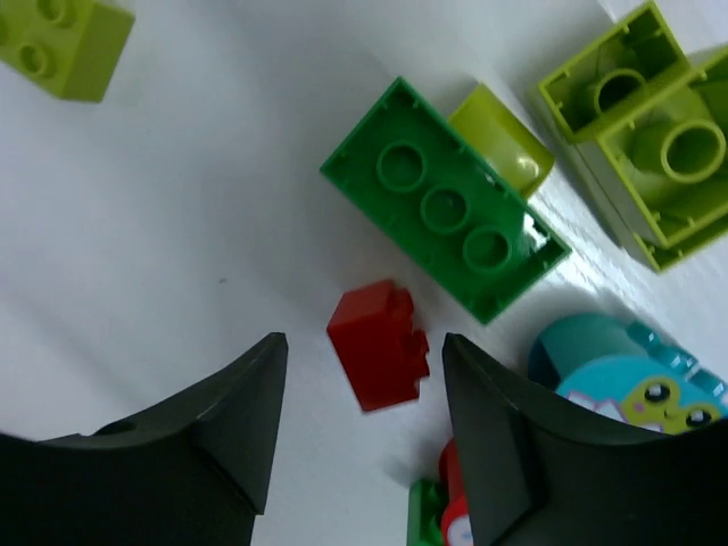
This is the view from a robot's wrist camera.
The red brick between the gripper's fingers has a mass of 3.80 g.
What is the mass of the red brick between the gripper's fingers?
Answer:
The red brick has a mass of 3.80 g.
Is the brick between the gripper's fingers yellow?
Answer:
No, the brick between the fingers is red.
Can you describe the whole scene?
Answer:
Toy building bricks in red, green, lime green and blue lie on a pale, smooth surface, most of them towards the right side. Two black gripper fingers reach in from the bottom, with a red brick between their tips. A blue piece at the right has a printed design with yellow shapes and dark spots.
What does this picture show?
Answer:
A black two-fingered gripper is positioned over a pale surface scattered with colourful toy building bricks.
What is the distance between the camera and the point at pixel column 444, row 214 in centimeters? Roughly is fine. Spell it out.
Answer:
Twelve centimetres
